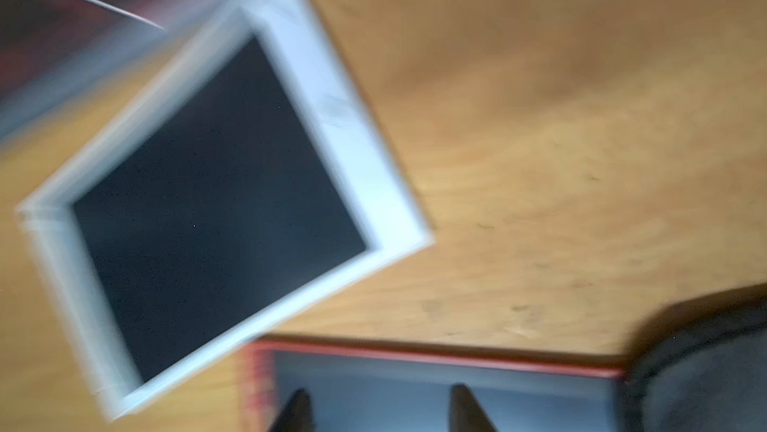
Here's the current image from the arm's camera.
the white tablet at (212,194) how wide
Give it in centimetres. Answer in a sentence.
In reality, the white tablet at (212,194) is 16cm wide.
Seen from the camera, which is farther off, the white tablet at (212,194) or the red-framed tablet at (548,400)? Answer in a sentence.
Between the red-framed tablet at (548,400) and the white tablet at (212,194), the one that lies farther from the camera is the white tablet.
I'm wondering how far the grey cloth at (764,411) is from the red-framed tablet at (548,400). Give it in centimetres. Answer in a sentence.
The real-world distance between the red-framed tablet at (548,400) and the grey cloth is approximately 7cm.
